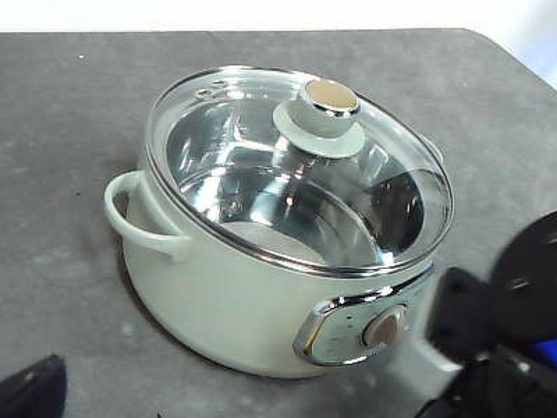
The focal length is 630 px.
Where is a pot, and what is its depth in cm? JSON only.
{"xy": [283, 226], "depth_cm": 58.9}
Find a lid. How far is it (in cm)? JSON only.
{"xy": [339, 198], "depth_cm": 57.2}
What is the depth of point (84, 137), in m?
0.639
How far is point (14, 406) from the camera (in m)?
0.107
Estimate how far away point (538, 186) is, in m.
0.814
